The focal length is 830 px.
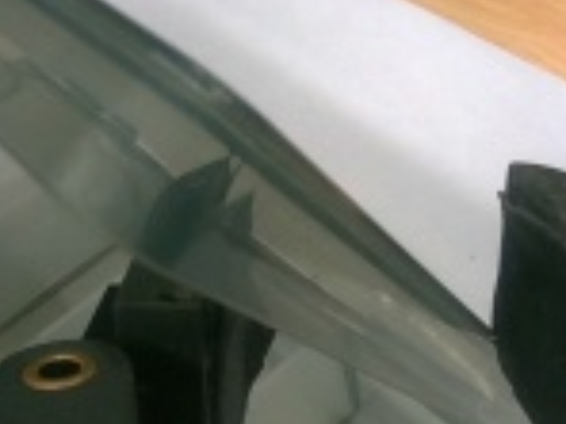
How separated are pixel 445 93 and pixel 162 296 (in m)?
0.223

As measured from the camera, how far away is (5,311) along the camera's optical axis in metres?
0.247

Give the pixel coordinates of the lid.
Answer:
(82, 85)

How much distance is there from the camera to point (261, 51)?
318mm

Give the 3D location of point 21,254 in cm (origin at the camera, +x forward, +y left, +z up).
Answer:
(24.1, 7.5, -1.2)

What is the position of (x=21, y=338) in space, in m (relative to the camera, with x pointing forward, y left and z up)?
(0.248, 0.077, -0.038)

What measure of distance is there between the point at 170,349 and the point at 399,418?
138mm

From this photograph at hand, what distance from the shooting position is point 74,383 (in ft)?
0.233

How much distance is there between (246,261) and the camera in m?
0.086

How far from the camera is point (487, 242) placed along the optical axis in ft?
0.795

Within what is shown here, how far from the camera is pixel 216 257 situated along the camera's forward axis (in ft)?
0.277

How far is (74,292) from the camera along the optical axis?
0.255m

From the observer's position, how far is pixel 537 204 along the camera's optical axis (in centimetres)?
9.1
